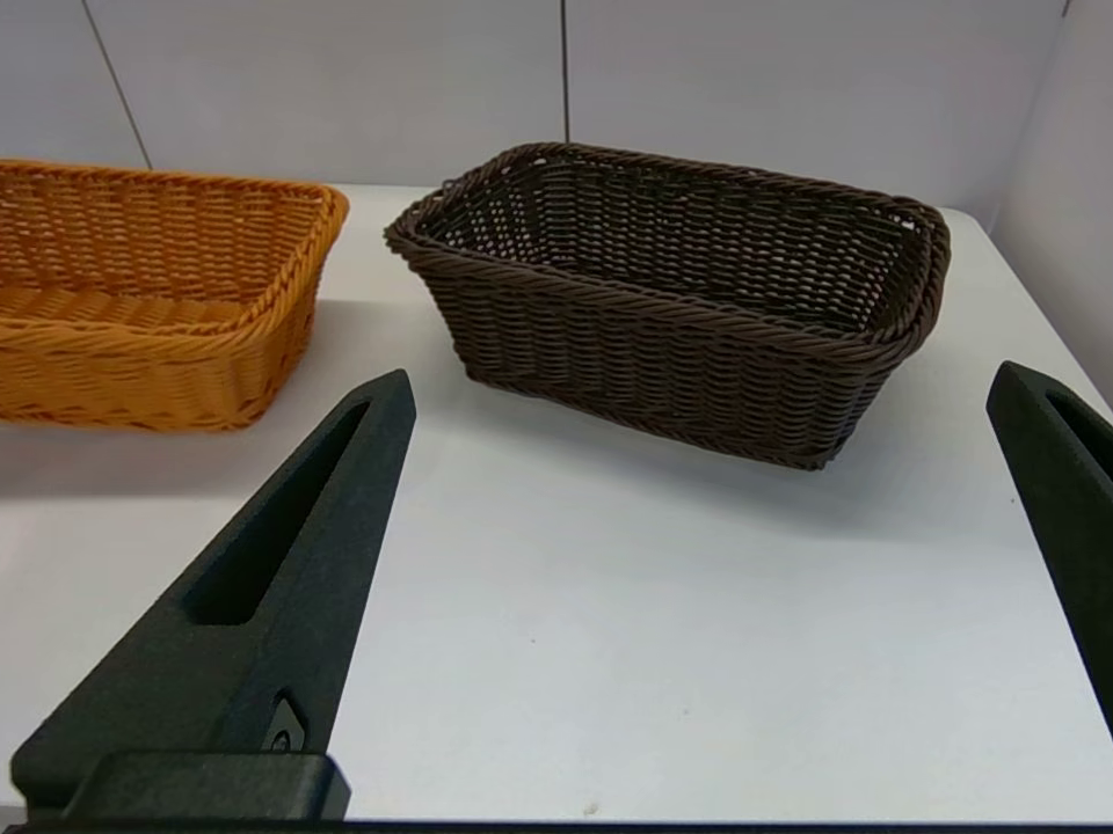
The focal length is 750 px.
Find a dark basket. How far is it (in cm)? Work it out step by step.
Pixel: (676, 359)
Opposite edges: (386, 237), (919, 347)
Apparent size = √((919 − 386)² + (347 − 237)²) = 544 px
Physical size ≈ 26.8 cm
Depth = focal length × physical size / apparent size = 750 × 26.8 / 544 = 36.9 cm
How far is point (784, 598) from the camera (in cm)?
32.4
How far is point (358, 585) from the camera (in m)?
0.10
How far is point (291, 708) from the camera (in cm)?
7.8
